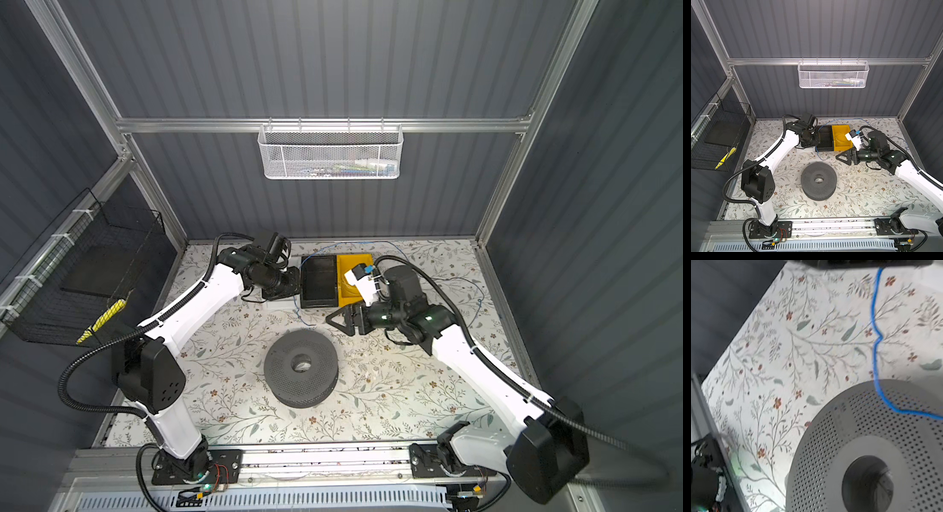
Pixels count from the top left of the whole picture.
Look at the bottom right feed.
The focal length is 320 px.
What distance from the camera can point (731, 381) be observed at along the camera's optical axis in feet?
2.085

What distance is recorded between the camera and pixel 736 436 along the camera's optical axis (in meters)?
0.562

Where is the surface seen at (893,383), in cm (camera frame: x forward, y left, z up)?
(31.0, -7.6, 0.3)

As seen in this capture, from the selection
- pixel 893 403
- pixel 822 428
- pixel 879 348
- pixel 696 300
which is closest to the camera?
pixel 893 403

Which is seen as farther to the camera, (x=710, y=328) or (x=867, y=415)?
(x=710, y=328)

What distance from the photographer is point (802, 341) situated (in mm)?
534

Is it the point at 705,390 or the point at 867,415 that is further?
the point at 705,390

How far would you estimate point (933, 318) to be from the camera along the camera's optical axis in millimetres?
386

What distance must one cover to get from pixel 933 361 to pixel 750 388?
341mm

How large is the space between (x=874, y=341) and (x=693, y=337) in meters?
0.453

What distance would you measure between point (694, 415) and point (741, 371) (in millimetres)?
152

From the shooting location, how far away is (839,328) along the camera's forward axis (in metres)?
0.489

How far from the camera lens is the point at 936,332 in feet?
1.237

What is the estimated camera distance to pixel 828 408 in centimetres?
35.6

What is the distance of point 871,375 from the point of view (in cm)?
41.8

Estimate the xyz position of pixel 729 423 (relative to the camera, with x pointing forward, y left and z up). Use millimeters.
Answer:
(589, 162, -64)

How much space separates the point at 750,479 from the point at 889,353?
279 millimetres
